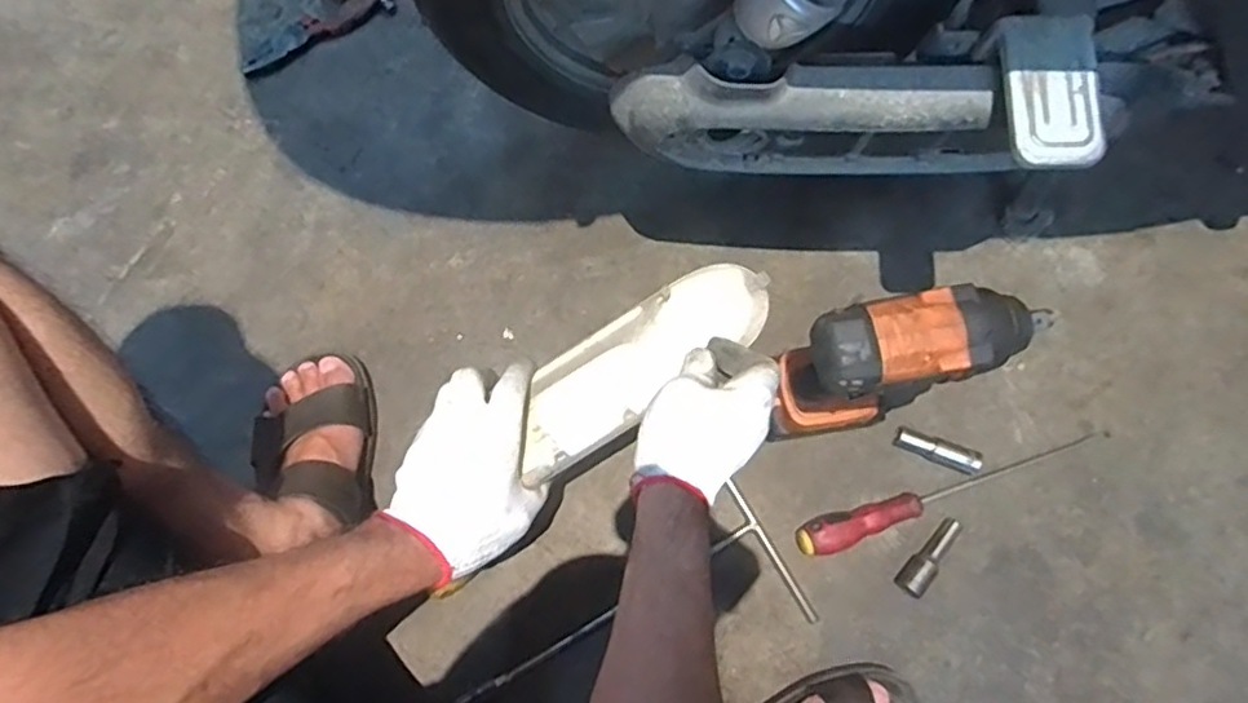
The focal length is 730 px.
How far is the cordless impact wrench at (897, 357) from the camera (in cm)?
56.9
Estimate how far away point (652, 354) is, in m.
0.526
